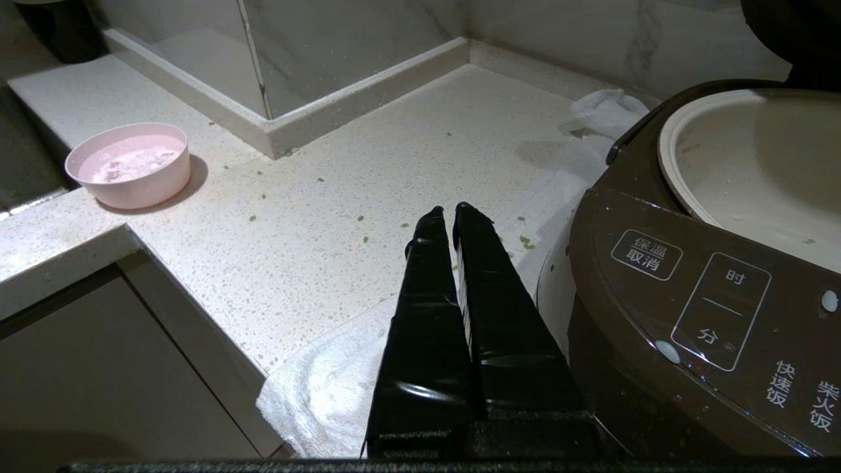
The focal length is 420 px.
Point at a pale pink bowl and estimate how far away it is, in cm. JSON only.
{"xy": [147, 189], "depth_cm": 43.7}
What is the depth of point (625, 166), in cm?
27.3
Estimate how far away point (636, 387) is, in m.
0.136
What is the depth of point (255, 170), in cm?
50.9
